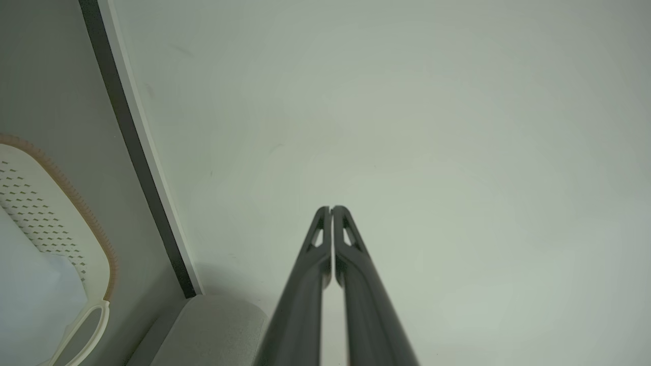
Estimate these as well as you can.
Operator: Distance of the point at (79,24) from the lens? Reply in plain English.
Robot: It's about 18.1 inches away.
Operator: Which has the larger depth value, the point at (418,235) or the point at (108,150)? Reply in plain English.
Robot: The point at (418,235).
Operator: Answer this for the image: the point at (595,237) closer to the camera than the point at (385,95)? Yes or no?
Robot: no
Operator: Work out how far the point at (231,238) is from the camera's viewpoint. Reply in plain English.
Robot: The depth is 28.9 inches.
